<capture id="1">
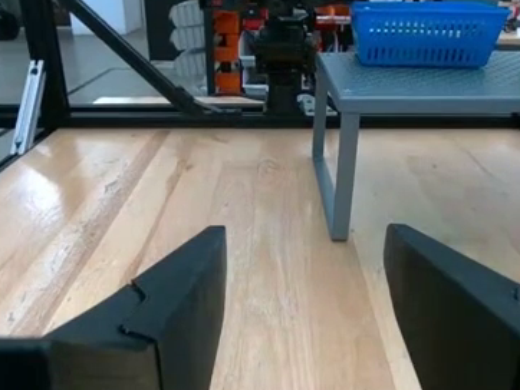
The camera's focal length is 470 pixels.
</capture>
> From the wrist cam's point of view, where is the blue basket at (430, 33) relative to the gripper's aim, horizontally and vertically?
Right 15.6 cm; up 1.6 cm.
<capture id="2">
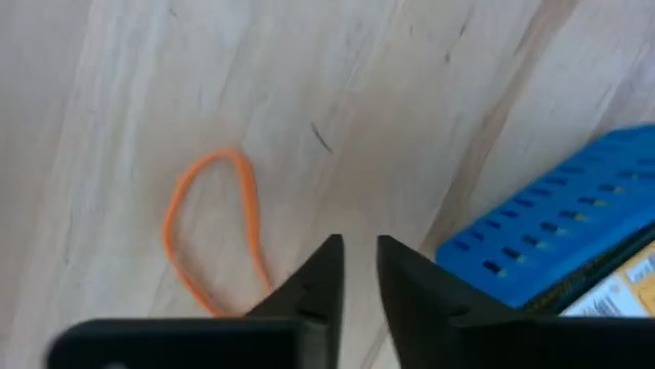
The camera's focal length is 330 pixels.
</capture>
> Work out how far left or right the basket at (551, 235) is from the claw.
Right 5.8 cm.
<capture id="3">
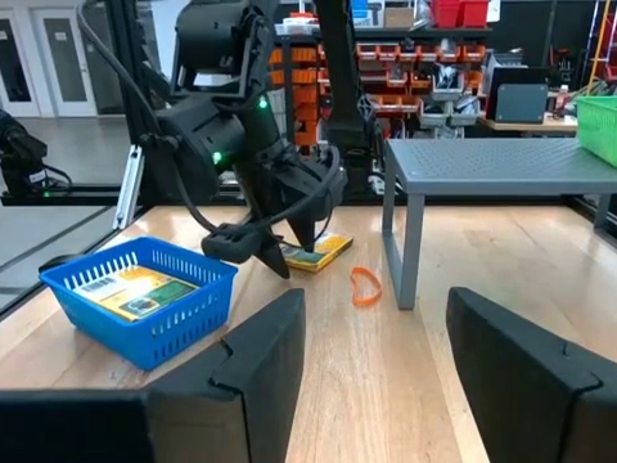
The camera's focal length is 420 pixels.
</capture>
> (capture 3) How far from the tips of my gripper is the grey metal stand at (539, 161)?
38.3 cm.
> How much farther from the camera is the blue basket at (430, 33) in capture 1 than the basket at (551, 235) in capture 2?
35.3 cm.
